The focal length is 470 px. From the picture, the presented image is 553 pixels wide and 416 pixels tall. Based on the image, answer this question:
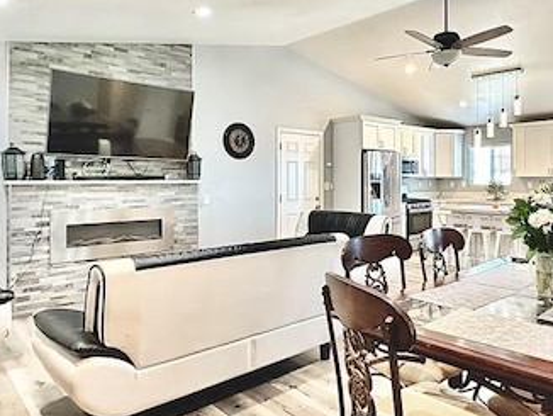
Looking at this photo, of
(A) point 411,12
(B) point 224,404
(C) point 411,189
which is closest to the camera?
(B) point 224,404

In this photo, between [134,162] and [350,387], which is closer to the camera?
[350,387]

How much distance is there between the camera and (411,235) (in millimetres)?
7947

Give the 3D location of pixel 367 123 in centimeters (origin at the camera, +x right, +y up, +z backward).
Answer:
(147, 136, -719)

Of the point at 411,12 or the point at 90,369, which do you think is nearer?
the point at 90,369

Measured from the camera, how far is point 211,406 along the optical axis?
118 inches

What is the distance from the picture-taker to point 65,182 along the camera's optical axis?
5240mm

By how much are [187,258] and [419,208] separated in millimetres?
6135

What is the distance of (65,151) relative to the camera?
5.27 m

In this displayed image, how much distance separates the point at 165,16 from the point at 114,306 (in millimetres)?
2947

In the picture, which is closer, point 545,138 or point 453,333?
point 453,333

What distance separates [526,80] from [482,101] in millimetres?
1075

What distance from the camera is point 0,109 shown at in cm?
507

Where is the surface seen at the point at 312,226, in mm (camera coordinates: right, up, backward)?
(508, -219, -5994)

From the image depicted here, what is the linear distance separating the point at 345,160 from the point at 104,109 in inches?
142

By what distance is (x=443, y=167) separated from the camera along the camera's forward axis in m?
8.76

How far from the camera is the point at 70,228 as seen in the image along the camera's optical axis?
213 inches

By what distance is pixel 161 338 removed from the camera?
2706 mm

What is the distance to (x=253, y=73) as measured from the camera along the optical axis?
21.8 feet

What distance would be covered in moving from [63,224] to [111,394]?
10.6 ft

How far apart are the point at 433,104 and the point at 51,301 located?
634 cm

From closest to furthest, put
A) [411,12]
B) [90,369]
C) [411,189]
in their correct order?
[90,369] → [411,12] → [411,189]

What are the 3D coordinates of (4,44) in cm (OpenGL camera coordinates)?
(-270, 167, -503)
